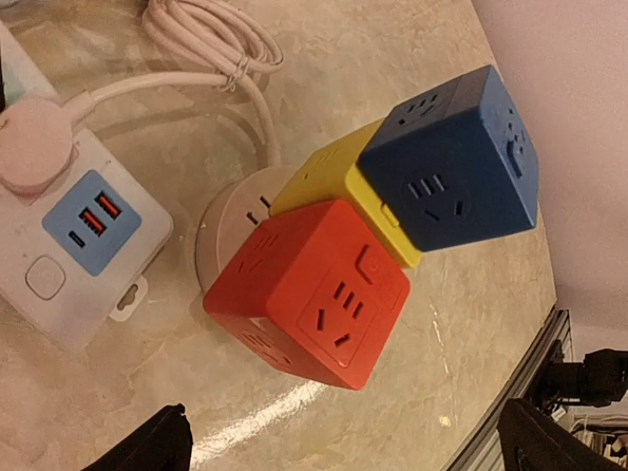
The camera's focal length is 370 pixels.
If the red cube at pixel (307, 294) rolls and bumps the round pink plug, does the round pink plug get pushed left or right as the camera sees it?
left
In a mirror-image copy of the picture, is the white power strip farther left than the red cube at pixel (307, 294)?
no
To get rid of the white power strip with a single half-width crop, which side should I cut away, right or left?
left
To extend this photo's scene beyond the round pink plug, continuing away from the gripper, should I add canvas on the right or left edge?
left
If y increases upward from the bottom of the image, is the y of the round pink plug minus the y of the white power strip negative or positive?
positive
